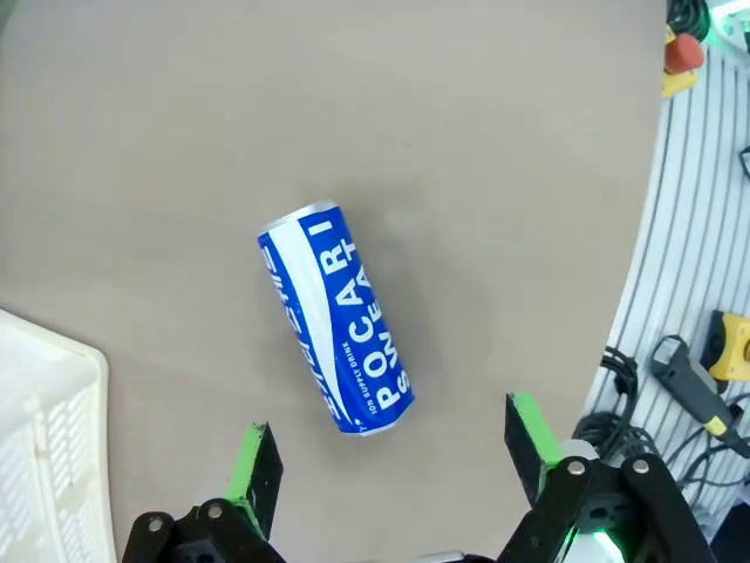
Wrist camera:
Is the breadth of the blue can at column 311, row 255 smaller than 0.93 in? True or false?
false
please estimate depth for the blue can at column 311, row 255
Estimated at 9 in.
